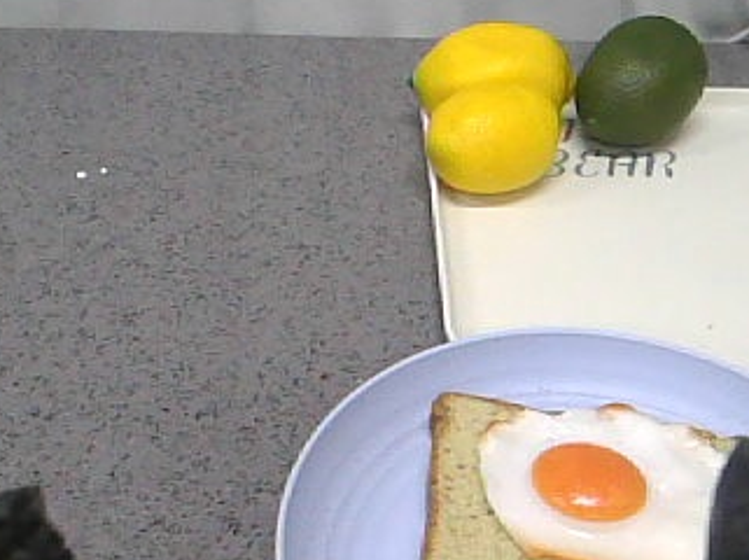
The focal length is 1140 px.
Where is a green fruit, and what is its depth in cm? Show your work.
Location: (642, 78)
Opposite edges: (577, 81), (705, 81)
Size in pixels = 705 − 577 = 128 px
Physical size ≈ 7.1 cm
Depth = focal length × physical size ÷ size in pixels = 1140 × 7.1 ÷ 128 = 63.2 cm
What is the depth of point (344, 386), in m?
0.491
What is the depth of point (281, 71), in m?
0.721
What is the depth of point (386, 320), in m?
0.527
